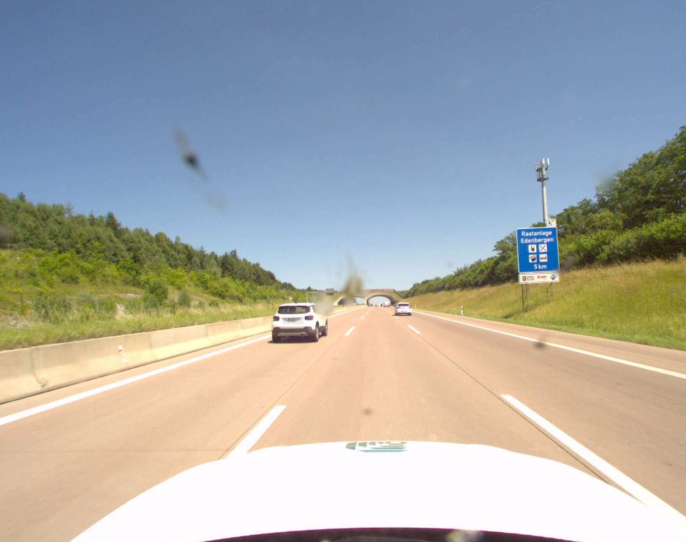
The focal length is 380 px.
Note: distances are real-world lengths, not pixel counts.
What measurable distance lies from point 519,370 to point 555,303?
22949 mm

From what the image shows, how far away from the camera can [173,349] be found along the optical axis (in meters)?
11.6

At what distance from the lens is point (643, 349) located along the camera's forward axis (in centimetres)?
1016

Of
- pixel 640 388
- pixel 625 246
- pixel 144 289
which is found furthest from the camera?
pixel 144 289

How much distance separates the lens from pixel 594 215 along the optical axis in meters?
70.1

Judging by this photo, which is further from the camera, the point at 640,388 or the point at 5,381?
the point at 5,381

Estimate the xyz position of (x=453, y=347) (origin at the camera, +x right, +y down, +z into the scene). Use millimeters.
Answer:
(3685, 2490, 12047)

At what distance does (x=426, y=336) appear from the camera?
15748 millimetres

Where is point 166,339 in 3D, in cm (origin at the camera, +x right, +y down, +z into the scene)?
(-517, 203, 1150)

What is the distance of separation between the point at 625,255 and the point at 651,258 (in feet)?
6.46

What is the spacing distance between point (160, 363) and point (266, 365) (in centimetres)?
306

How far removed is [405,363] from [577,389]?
13.0 ft

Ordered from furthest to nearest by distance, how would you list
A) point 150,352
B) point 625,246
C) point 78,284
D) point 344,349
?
1. point 78,284
2. point 625,246
3. point 344,349
4. point 150,352

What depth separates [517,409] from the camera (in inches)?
192

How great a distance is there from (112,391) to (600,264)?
36.3m

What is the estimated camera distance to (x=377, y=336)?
16410 millimetres

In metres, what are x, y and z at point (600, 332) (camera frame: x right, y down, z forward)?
(10.88, 2.57, 14.91)

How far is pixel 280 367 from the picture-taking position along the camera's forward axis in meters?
8.98

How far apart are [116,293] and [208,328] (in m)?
50.5

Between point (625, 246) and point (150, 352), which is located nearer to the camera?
point (150, 352)

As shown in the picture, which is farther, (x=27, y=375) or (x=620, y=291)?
(x=620, y=291)

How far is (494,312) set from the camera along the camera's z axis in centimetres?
3530

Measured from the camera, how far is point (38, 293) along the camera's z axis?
4275cm
